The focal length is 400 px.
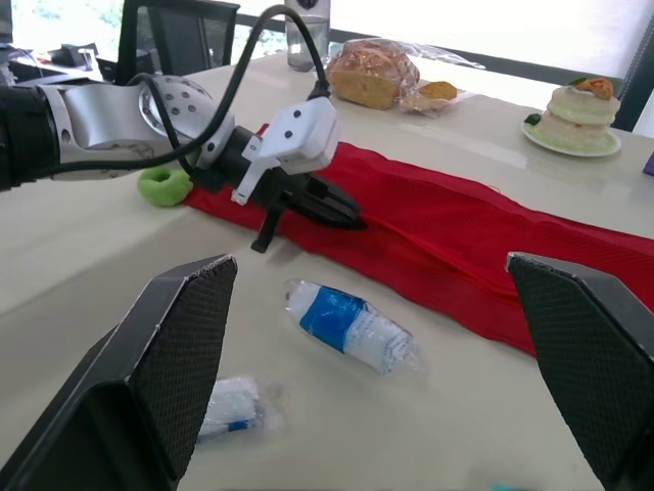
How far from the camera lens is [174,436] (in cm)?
6.7

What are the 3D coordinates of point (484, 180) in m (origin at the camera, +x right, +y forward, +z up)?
(0.178, 0.454, 0.075)

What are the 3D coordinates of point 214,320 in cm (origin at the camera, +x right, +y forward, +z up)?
(-2.5, 8.6, -1.6)

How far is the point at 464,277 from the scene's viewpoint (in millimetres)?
317

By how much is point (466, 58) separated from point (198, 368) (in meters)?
0.988

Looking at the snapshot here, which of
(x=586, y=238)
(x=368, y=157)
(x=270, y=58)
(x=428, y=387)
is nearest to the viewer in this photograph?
(x=428, y=387)

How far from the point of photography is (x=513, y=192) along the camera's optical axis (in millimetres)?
434

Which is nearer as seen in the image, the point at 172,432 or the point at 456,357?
the point at 172,432

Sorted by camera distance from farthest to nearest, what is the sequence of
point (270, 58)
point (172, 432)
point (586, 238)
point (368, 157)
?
point (270, 58), point (368, 157), point (586, 238), point (172, 432)

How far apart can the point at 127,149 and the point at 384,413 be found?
0.821 ft

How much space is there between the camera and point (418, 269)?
327 millimetres

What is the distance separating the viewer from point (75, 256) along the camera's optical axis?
33.7 cm

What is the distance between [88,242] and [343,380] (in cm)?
26.0

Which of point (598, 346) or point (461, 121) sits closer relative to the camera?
point (598, 346)

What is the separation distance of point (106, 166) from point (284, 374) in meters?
0.189

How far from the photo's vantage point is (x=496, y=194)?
40.9 centimetres

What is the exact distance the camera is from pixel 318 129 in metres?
0.267

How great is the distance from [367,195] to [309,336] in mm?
180

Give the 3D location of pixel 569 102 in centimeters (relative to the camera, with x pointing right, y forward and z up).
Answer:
(31.4, 51.4, 18.7)

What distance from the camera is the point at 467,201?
38.9 centimetres

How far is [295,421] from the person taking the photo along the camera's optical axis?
229mm

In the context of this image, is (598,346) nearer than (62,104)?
Yes

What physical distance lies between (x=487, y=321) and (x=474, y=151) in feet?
0.983
